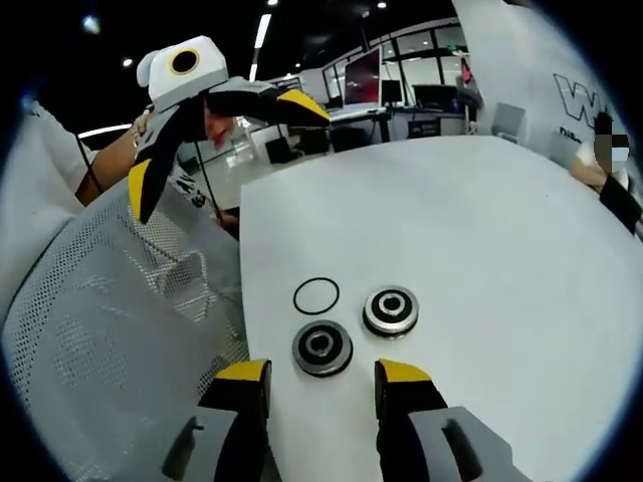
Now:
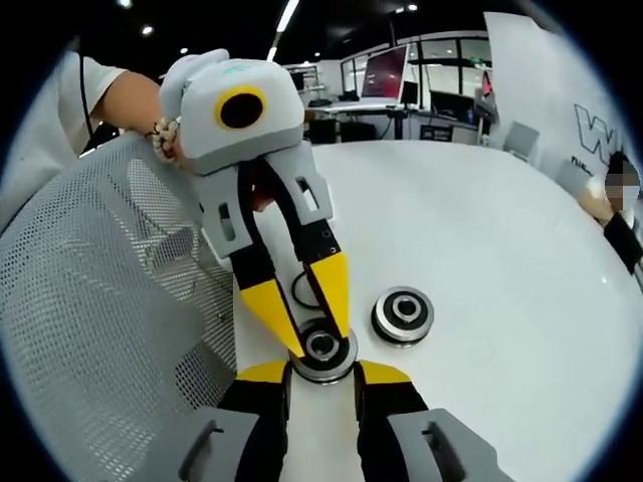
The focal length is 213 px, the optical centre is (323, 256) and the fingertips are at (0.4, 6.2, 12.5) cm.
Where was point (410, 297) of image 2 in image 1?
[395, 294]
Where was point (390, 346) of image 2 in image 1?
[381, 339]
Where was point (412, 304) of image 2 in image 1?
[397, 300]
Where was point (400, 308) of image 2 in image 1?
[386, 305]
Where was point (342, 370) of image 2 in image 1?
[339, 363]
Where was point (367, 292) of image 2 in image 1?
[356, 294]
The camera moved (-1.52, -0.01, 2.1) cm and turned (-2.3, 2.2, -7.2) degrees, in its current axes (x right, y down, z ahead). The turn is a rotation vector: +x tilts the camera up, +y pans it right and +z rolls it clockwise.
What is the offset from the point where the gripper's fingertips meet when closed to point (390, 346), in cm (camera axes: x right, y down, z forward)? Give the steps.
Same point in image 1: (381, 339)
Lens distortion: small
Without the rotation = (381, 339) rotated by (2.3, -2.2, 7.2) degrees = (361, 335)
Shift in x = 361 - 390 = -29 px
Pixels from centre = 361 - 323 = 38 px
Depth = (focal length * move right - pixels from centre * move ahead) / shift = (213 * (-1.52) - 38 * 2.1) / (-29) = (-323.76 - 79.8) / (-29) = -403.56 / (-29) = 13.9 cm
Right of the camera ≈ 4.8 cm
Down from the camera ≈ 6.5 cm
Offset = (right, down, depth) - fingertips = (4.8, 6.5, 13.9) - (0.4, 6.2, 12.5) = (4.4, 0.3, 1.4) cm
Between the fingers? maybe
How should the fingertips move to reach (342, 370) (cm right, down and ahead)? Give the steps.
Same point in image 1: (339, 363)
Lens distortion: too large to triangulate
Depth ≈ 11.0 cm
Right of the camera ≈ 1.1 cm
Down from the camera ≈ 6.6 cm
Offset = (right, down, depth) - fingertips = (1.1, 6.6, 11.0) - (0.4, 6.2, 12.5) = (0.7, 0.4, -1.5) cm
Between the fingers? yes
